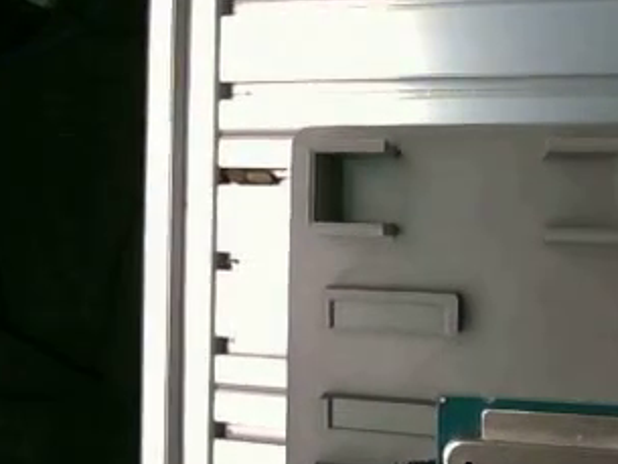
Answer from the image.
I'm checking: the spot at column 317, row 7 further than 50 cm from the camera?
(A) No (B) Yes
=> A
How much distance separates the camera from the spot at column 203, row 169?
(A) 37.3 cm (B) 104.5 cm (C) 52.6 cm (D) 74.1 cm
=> A
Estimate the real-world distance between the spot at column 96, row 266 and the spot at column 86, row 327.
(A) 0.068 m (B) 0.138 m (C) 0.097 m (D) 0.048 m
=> C
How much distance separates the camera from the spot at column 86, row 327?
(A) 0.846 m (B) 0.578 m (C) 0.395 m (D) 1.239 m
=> D
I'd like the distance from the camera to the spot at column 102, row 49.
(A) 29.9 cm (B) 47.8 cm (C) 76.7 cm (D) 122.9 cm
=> D
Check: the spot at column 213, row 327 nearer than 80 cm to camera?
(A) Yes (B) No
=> A
